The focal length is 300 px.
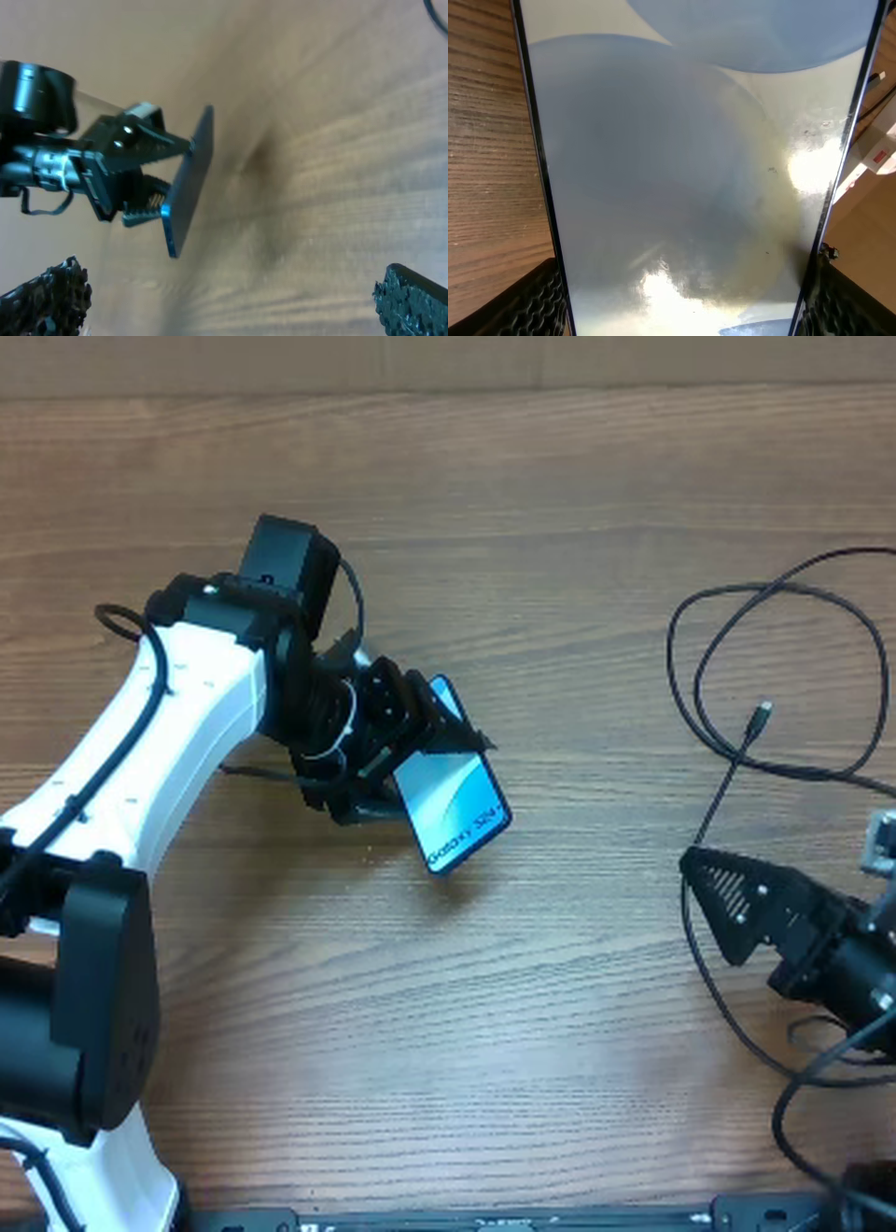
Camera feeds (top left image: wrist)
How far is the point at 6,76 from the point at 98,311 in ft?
2.294

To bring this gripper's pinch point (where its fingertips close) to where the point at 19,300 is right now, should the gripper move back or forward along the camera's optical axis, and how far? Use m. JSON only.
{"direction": "back", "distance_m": 0.025}

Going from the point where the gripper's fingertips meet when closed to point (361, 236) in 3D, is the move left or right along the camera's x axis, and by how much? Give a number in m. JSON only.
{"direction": "right", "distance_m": 0.110}

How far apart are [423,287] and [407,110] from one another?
0.690 feet

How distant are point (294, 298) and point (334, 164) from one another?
13.3 cm

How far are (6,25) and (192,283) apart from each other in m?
0.792

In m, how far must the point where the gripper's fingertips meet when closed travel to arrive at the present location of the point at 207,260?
0.351

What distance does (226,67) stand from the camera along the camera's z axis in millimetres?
556

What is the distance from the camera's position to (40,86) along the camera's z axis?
0.302m

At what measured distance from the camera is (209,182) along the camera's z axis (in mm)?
489

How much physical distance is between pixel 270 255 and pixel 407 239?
148 mm

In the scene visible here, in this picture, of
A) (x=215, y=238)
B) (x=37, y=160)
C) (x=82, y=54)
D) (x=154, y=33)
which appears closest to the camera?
(x=37, y=160)

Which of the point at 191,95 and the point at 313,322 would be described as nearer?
the point at 313,322

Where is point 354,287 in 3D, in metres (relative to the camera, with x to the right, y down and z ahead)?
(0.105, 0.096, 0.239)

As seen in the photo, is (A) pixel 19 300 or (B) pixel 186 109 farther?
(B) pixel 186 109

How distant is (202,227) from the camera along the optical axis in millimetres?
467

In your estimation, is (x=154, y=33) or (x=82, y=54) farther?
(x=82, y=54)

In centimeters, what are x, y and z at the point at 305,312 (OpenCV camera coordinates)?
(7.5, 13.1, 27.1)

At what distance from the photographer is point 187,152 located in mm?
278

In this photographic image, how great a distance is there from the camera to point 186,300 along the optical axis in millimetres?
450

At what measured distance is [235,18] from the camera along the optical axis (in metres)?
0.584

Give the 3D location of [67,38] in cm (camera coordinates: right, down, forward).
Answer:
(-39.5, -32.8, 78.0)

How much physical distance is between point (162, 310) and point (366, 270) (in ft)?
1.225

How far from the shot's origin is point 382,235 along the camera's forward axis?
0.756ft

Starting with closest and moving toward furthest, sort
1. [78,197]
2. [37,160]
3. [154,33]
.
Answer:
[37,160]
[154,33]
[78,197]

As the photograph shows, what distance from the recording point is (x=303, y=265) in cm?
28.7

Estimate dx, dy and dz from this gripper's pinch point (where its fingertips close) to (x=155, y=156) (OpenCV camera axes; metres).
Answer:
(-0.065, -0.044, 0.176)
